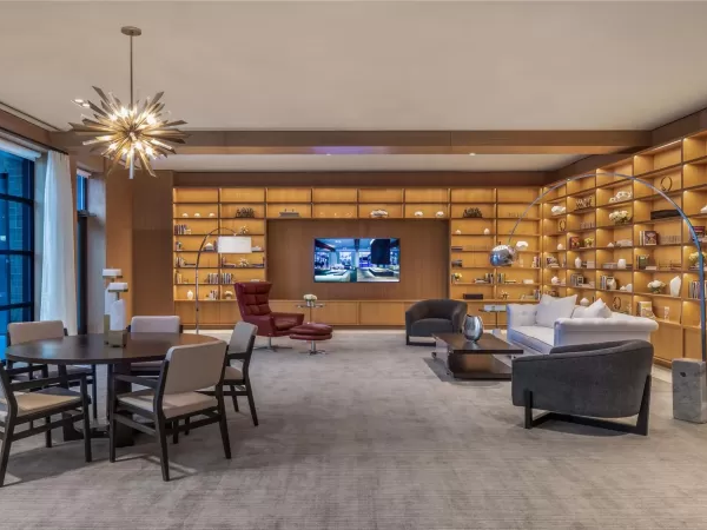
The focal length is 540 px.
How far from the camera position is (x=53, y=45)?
4.31 m

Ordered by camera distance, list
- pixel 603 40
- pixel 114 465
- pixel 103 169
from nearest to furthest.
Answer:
pixel 114 465 → pixel 603 40 → pixel 103 169

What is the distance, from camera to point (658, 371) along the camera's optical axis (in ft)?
22.1

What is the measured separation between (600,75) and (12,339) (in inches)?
221

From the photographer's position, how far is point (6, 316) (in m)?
7.33

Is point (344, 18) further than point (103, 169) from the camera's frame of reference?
No

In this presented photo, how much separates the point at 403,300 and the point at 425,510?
25.2ft

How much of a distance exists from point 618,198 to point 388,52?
517 centimetres

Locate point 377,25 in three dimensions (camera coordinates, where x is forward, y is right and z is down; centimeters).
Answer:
(404, 18, -178)

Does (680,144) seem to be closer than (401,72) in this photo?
No

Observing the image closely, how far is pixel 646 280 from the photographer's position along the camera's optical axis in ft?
25.2

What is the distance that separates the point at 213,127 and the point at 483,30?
160 inches

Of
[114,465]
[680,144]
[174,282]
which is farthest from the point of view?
[174,282]

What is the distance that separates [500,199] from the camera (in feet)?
35.4

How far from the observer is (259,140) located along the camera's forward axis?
7.24 m

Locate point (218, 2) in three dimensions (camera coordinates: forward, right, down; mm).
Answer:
(3652, -917, -1780)

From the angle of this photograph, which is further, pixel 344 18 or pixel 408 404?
pixel 408 404

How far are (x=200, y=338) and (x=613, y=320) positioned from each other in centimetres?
422

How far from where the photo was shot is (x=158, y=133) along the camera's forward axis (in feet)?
13.9

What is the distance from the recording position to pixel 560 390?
13.7 ft

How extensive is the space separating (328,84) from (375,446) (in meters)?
3.45

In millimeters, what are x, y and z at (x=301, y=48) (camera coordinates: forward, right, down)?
(4463, -435, -1784)

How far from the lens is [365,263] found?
10.9 m
